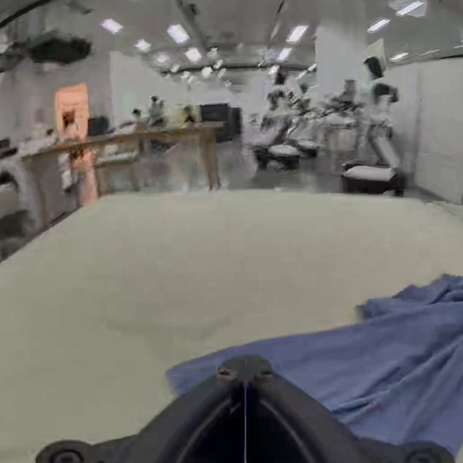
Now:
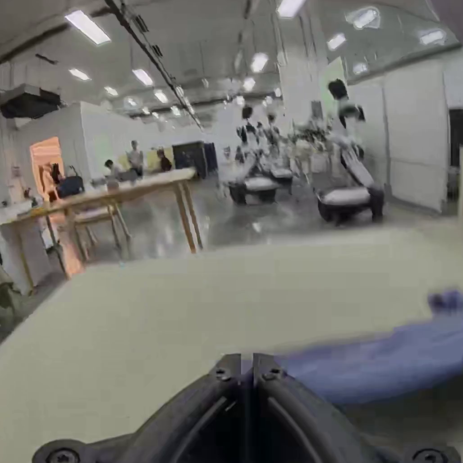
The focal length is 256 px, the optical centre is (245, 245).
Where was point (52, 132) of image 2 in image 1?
[79, 79]
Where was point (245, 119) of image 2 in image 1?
[277, 85]
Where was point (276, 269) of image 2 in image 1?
[294, 212]
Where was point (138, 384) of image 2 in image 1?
[142, 289]
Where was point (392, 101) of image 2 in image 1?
[427, 93]
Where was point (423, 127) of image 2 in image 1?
[454, 120]
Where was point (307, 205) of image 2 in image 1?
[329, 180]
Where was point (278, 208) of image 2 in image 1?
[300, 177]
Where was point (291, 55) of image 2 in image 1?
[330, 32]
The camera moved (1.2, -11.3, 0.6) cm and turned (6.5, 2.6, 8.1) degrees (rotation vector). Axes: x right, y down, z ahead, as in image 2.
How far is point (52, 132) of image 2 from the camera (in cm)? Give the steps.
Match in image 1: (79, 79)
Lens distortion: too large to triangulate
Depth by eye ≈ 521.4 cm
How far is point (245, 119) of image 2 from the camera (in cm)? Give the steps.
Match in image 1: (277, 85)
Lens distortion: too large to triangulate
Depth by eye ≈ 350.9 cm
